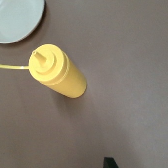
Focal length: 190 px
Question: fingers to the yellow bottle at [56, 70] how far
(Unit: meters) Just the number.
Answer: 0.155

